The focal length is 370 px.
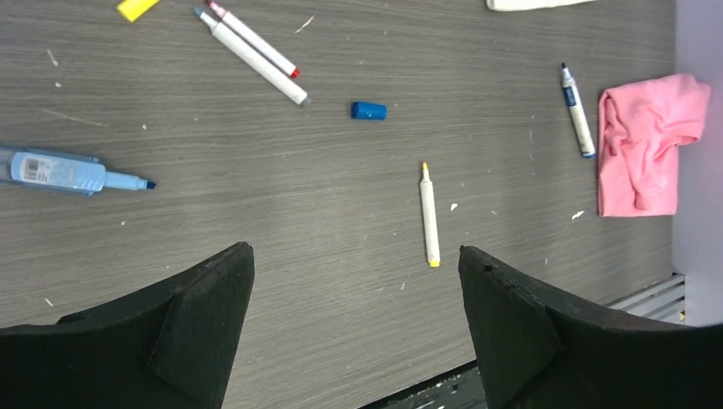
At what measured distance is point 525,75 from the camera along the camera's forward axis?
458 mm

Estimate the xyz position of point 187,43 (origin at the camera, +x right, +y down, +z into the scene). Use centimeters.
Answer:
(-13.4, -12.6, 28.2)

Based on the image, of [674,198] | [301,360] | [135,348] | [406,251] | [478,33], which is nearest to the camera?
[135,348]

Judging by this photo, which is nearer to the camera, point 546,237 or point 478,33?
point 478,33

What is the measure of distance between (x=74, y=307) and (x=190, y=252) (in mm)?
84

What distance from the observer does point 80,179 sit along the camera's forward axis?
246 millimetres

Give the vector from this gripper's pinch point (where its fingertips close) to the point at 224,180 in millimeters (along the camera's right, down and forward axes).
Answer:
(-110, -40, 152)

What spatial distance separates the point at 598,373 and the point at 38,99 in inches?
12.98

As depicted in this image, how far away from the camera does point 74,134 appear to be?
0.831 feet

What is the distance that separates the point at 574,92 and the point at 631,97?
0.128 meters

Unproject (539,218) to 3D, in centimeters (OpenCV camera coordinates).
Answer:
(23.6, 1.5, 48.7)

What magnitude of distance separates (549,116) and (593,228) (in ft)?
0.629

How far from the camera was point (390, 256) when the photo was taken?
38.1 cm

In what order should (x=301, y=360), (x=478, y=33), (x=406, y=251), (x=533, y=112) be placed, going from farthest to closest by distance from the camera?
1. (x=533, y=112)
2. (x=478, y=33)
3. (x=406, y=251)
4. (x=301, y=360)

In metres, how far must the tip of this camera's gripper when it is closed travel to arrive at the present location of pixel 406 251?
0.248

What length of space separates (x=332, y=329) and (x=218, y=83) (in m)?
0.242

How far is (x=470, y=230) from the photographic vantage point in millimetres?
430

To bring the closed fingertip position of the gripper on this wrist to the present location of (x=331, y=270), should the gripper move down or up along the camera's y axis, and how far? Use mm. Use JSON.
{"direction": "down", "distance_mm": 43}

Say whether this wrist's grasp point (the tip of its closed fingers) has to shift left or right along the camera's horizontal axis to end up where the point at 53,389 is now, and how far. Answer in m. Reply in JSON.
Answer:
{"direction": "left", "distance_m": 0.045}

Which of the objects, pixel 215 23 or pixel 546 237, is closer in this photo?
pixel 215 23

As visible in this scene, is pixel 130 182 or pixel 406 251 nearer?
pixel 130 182

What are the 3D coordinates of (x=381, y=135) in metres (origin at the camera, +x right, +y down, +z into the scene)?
(0.020, -0.071, 0.367)

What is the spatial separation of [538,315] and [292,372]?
1.001 ft

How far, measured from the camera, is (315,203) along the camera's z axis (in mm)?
340

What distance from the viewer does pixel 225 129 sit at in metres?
0.299

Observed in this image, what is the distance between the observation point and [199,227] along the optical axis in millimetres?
295

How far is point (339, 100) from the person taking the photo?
34.4 cm
